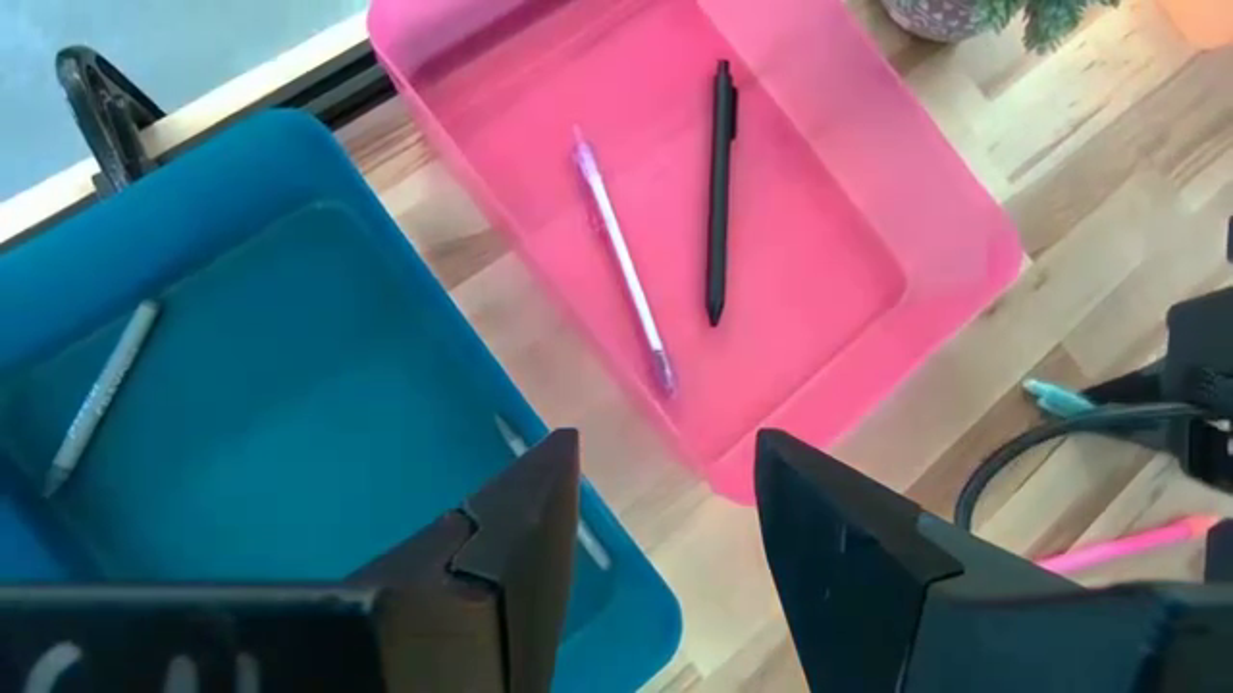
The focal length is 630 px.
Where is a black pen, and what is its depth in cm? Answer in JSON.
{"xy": [725, 93], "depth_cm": 33.2}
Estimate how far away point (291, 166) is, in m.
0.275
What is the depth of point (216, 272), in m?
0.282
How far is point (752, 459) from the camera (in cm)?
31.1
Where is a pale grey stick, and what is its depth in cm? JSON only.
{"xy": [91, 412], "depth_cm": 26.0}
